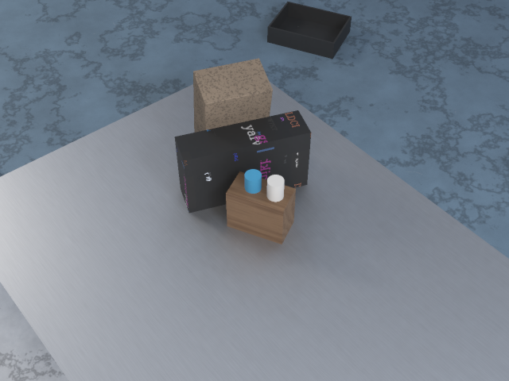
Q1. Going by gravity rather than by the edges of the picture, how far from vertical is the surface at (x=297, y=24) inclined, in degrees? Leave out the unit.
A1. 90

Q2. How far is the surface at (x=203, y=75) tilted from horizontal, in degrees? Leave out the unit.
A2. 11

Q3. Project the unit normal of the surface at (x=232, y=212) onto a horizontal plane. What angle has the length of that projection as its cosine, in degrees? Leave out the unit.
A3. 0

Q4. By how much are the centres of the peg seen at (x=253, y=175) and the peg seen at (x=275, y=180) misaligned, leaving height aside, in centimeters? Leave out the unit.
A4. 2.5

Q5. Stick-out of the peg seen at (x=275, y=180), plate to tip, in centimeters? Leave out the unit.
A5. 2.2

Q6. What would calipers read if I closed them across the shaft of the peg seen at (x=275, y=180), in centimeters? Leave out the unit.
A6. 1.7

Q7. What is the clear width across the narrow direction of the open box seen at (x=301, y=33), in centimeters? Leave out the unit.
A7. 6.8

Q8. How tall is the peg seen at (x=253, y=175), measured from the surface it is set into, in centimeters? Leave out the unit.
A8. 1.8

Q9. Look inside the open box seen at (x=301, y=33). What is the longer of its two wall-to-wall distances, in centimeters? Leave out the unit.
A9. 9.3

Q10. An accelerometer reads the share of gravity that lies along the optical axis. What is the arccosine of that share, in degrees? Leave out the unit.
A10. 44

